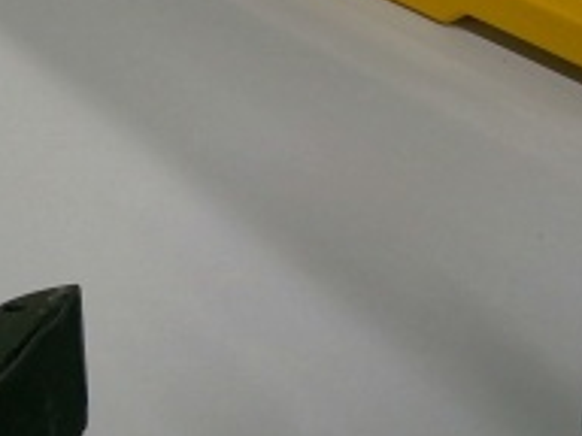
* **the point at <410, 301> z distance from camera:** 0.179 m
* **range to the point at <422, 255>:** 0.188 m
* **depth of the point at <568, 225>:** 0.191 m
